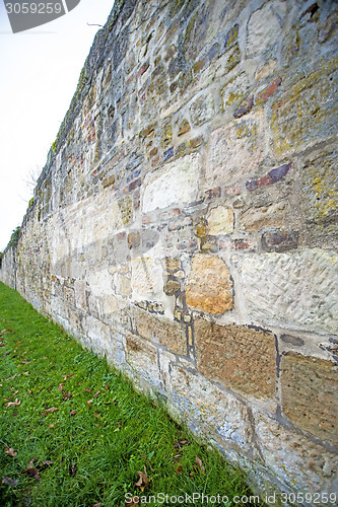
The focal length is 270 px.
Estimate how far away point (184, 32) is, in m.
1.15
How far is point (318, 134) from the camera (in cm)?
77.2
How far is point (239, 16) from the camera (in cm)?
93.5
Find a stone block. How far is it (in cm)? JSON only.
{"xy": [207, 406], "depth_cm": 109.4}
